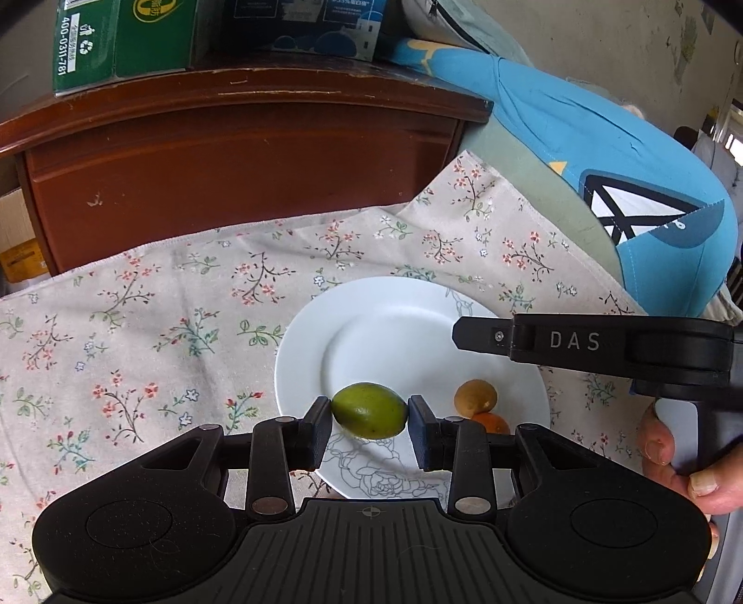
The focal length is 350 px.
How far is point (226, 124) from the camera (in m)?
0.229
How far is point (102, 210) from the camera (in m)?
0.219
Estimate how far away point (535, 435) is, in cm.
8.9
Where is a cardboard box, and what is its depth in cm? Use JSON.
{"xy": [339, 28], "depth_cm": 35.4}
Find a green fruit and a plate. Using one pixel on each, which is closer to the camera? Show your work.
Green fruit: pixel (367, 410), depth ~ 14.1 cm
Plate: pixel (380, 330), depth ~ 27.2 cm
Comparison: 14.1 < 27.2
Closer: green fruit
